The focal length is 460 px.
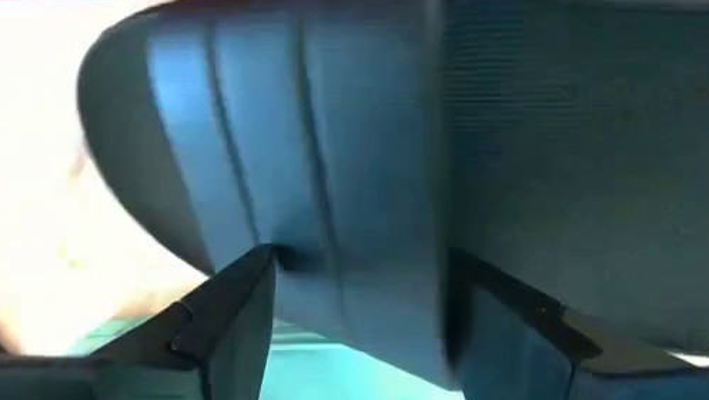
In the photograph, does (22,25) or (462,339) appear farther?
(22,25)

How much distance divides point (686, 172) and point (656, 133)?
11 millimetres

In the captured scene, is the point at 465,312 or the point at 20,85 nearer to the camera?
the point at 465,312

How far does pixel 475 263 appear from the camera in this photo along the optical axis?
96mm

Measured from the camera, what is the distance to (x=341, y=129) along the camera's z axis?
8.5 centimetres

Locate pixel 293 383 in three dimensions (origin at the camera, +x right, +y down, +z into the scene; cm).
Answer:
(-2.4, 7.0, 17.7)

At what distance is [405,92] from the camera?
0.252 ft

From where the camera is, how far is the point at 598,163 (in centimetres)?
11.0

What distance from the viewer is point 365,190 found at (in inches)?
3.48

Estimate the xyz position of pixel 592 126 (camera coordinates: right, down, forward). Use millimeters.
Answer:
(54, -17, 108)

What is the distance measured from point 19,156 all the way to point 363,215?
0.649 ft

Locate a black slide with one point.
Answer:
(288, 113)

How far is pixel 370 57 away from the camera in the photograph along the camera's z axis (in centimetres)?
7.7

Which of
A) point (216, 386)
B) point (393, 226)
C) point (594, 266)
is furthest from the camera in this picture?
point (594, 266)

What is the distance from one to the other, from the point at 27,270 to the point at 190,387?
0.244 meters

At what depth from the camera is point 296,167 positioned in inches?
3.69

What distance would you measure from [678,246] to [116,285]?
0.733 feet

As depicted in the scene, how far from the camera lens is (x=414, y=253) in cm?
9.0
